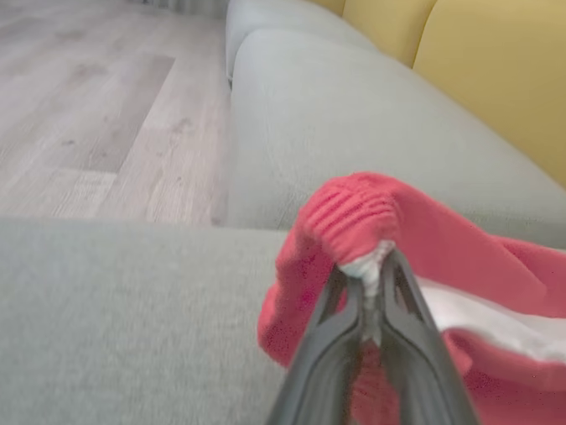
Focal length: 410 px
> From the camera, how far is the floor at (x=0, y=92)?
Approx. 143.1 cm.
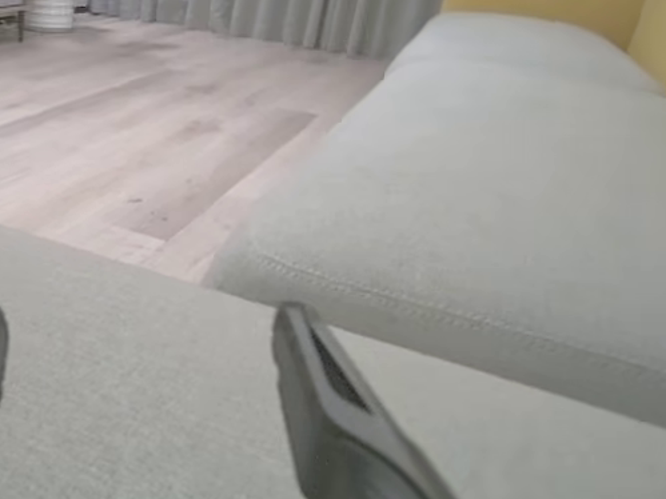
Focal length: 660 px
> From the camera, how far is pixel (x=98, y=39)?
Approx. 310.3 cm.
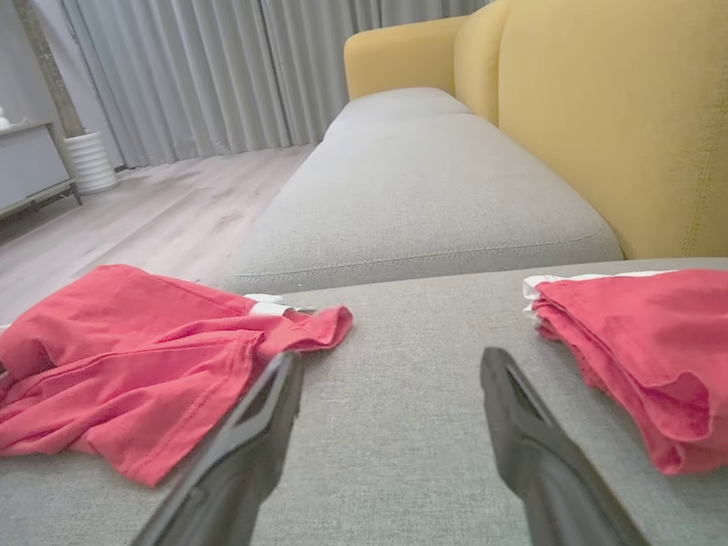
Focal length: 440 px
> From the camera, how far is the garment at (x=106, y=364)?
Approx. 27.8 cm.
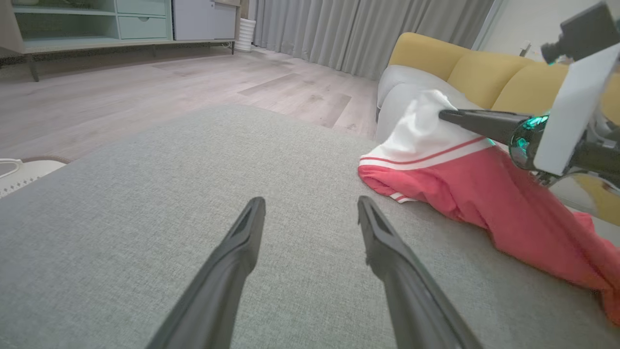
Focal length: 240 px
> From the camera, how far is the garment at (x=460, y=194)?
Approx. 26.2 cm.
